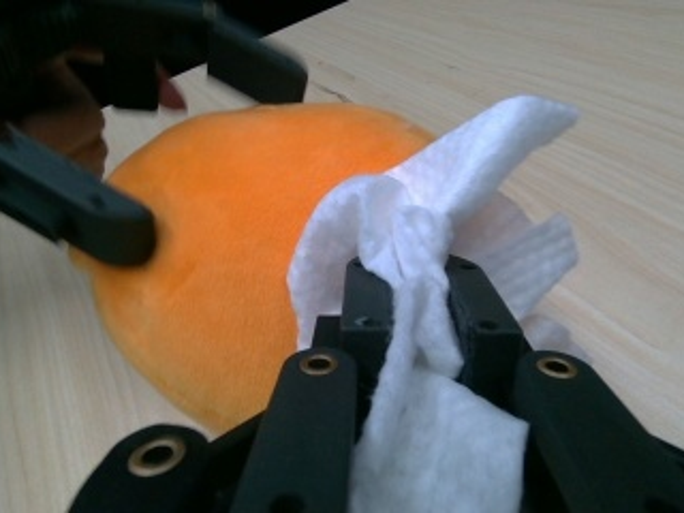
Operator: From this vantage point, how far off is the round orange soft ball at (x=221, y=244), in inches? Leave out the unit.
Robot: 5.1
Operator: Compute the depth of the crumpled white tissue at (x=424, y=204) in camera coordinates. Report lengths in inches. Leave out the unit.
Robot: 4.2
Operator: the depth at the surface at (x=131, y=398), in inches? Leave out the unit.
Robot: 7.9
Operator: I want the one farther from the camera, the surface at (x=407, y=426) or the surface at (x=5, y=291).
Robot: surface at (x=5, y=291)
